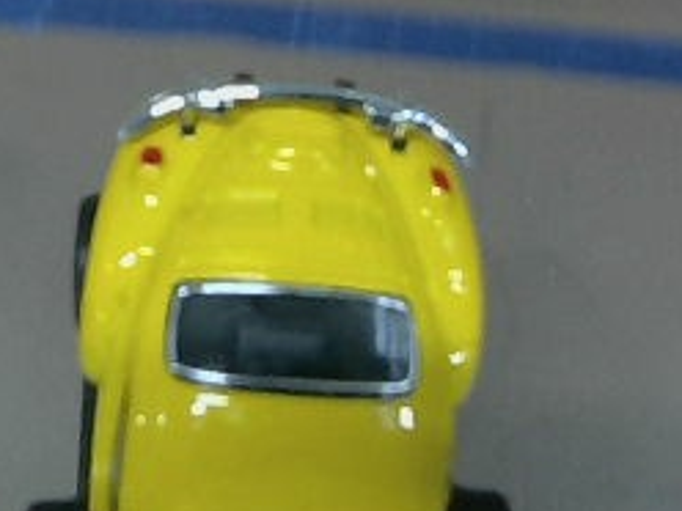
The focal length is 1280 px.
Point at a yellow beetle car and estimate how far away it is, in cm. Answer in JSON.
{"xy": [276, 254], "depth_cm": 14.1}
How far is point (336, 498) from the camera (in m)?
0.14
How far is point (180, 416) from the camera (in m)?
0.14
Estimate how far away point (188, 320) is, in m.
0.14
